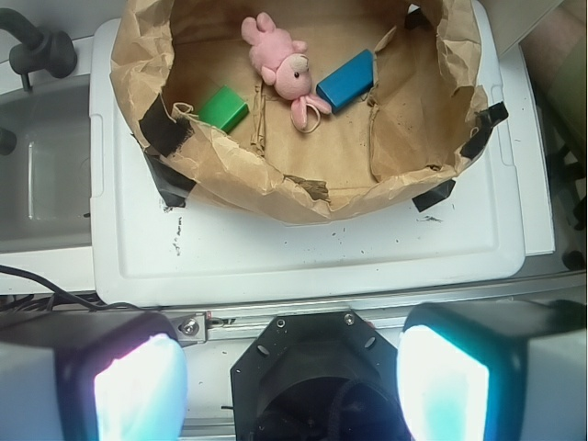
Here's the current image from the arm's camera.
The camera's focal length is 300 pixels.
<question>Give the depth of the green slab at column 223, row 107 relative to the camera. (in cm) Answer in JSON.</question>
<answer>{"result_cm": 27.0}</answer>
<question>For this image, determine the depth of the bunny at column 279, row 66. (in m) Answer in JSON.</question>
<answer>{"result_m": 0.258}</answer>
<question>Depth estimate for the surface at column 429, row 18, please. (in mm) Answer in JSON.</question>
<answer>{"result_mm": 221}</answer>
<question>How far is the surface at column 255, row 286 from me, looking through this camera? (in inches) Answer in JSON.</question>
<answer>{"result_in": 10.8}</answer>
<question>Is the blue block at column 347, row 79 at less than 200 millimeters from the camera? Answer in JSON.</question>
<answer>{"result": false}</answer>
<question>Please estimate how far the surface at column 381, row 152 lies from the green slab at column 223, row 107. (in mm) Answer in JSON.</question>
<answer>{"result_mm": 148}</answer>
